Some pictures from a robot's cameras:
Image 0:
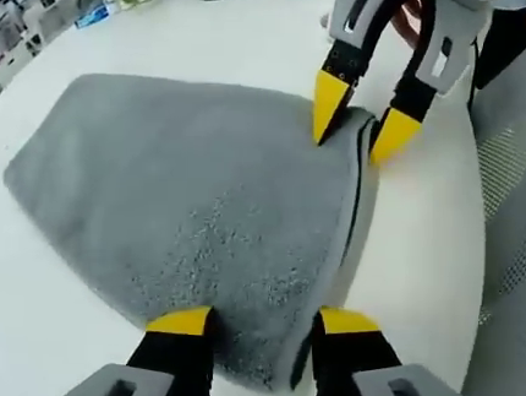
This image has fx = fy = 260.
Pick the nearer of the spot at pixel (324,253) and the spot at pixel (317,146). The spot at pixel (324,253).
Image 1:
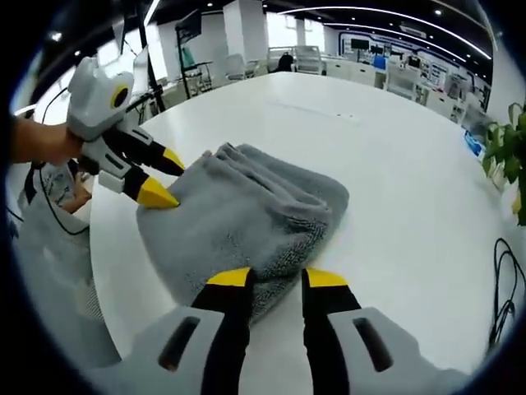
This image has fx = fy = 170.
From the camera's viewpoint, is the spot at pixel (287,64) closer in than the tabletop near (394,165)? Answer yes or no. No.
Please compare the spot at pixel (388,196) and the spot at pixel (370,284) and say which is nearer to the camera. The spot at pixel (370,284).
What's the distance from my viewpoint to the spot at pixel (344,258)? 0.150 m.
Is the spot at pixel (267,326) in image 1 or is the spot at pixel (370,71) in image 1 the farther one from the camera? The spot at pixel (370,71) in image 1.
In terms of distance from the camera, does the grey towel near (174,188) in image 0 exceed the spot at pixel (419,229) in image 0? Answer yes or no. Yes.
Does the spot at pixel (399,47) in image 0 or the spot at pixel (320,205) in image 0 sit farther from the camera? The spot at pixel (399,47) in image 0.
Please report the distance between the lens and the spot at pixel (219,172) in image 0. 0.167 m.
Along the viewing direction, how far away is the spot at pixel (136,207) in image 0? 0.160 m.
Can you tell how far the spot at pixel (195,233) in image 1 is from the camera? 0.147 m.
